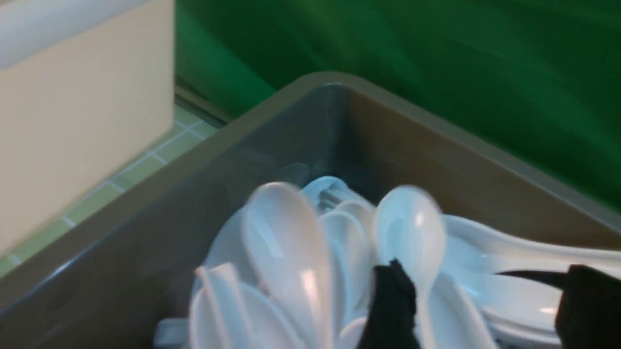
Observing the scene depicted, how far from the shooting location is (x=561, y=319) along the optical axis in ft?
0.37

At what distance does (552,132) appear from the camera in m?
0.24

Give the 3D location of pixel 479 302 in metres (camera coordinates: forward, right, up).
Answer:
(0.227, 0.082, -0.061)

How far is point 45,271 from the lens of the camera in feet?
0.59

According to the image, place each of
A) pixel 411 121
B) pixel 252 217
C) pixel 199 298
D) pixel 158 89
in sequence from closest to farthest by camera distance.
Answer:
pixel 199 298 < pixel 252 217 < pixel 411 121 < pixel 158 89

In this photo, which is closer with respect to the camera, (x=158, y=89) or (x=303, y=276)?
(x=303, y=276)

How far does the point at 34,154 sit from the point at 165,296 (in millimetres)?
112

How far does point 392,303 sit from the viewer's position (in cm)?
9.2

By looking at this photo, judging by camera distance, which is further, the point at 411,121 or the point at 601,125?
the point at 411,121

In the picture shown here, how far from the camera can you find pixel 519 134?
0.26 m

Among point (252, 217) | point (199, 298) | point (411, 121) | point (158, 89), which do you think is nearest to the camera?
point (199, 298)

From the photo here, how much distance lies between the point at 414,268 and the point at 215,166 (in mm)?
115

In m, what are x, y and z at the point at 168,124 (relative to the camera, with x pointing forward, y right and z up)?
(0.352, -0.120, 0.047)

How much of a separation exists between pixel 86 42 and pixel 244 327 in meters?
0.17

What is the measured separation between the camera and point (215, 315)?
7.02 inches

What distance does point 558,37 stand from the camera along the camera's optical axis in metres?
0.22

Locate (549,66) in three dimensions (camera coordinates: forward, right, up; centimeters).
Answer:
(22.6, 11.8, 6.0)

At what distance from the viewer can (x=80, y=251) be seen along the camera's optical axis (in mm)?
187

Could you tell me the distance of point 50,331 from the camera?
18.7cm

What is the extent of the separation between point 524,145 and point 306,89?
13.4 centimetres

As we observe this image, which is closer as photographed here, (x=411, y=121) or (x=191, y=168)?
(x=191, y=168)

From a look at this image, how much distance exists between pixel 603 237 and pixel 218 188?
205 mm

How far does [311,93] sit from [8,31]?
15.5 cm
